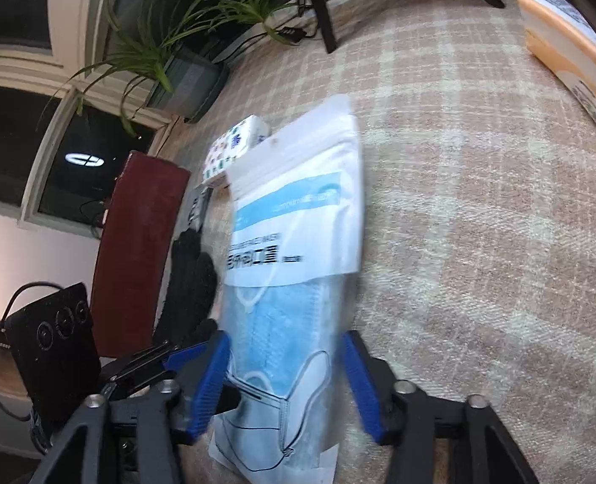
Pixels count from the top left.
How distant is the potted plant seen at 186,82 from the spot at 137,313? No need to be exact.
Approximately 39 centimetres

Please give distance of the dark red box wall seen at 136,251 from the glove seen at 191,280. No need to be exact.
Approximately 15 centimetres

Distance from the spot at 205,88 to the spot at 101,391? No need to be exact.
Approximately 47 centimetres

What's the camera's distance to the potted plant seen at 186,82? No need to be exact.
Approximately 36 centimetres

